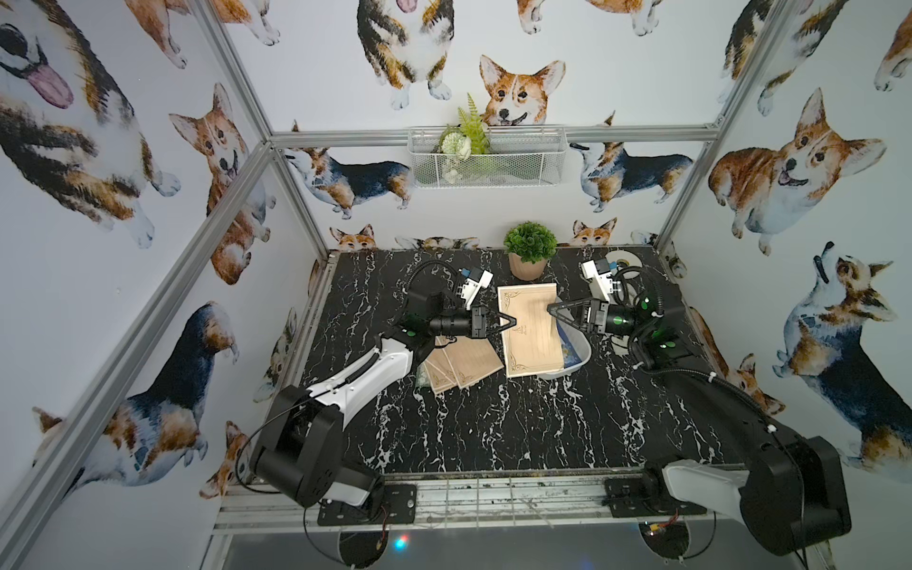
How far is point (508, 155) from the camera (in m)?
0.858
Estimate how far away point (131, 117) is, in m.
0.572
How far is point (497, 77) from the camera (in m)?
0.858
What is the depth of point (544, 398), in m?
0.902
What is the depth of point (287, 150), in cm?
97.4
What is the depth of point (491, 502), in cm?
76.3
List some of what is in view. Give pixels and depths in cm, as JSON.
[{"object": "artificial fern and flower", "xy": [457, 144], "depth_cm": 83.7}]
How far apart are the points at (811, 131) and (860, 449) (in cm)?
61.1
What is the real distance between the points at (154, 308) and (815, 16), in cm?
132.7
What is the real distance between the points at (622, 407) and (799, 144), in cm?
69.8
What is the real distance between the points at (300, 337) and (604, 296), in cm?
88.6
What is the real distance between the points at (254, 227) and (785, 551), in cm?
111.9
